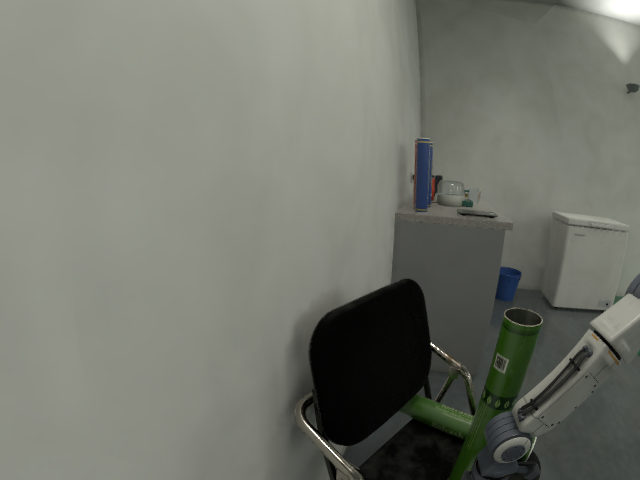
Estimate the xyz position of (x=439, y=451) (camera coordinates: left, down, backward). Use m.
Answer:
(-0.306, 0.541, -0.650)

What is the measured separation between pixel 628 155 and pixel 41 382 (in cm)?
403.5

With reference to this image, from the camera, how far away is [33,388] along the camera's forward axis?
148 mm

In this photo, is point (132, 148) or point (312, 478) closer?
point (132, 148)

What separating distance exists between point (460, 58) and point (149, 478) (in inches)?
139.45

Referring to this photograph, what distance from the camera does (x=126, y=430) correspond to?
229mm

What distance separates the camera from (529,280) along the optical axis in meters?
2.811

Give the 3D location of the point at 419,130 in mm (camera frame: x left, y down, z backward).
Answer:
(-956, -1052, -2833)

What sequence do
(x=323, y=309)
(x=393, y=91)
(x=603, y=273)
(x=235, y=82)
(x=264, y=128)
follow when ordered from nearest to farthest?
(x=235, y=82), (x=264, y=128), (x=323, y=309), (x=393, y=91), (x=603, y=273)

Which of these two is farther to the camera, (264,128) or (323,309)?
(323,309)

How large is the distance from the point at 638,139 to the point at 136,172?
4.029m

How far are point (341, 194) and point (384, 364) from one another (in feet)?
1.341

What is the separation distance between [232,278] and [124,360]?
0.178 meters

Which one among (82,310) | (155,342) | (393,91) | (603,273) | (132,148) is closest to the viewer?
(82,310)

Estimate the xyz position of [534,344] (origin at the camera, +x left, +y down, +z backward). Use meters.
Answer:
(-0.345, 0.168, -0.412)

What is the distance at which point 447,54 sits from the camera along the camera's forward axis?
2.659 metres

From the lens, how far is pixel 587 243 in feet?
6.796

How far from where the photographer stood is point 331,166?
68.4cm

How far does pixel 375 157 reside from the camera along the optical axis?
3.563ft

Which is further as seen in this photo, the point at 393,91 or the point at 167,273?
the point at 393,91

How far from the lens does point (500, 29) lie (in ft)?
7.780

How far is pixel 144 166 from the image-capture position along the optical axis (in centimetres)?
24.8

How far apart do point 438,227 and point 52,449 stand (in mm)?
1622
